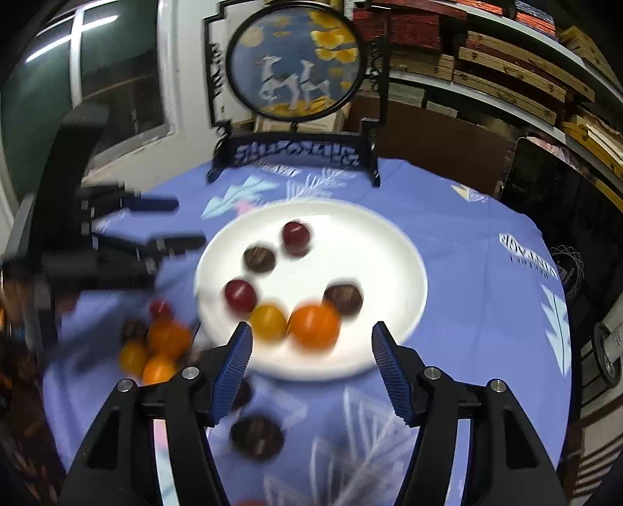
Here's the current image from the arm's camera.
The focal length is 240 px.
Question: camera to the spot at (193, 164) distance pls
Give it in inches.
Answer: Its depth is about 49.8 inches.

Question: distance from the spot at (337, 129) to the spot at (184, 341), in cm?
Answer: Close to 124.3 centimetres.

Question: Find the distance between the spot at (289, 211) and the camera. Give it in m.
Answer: Somewhere near 0.341 metres.

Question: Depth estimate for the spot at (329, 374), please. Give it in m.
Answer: Looks like 0.170 metres.

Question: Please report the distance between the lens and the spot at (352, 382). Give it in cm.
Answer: Depth: 19.5 centimetres.

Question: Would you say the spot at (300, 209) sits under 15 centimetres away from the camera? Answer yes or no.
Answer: No

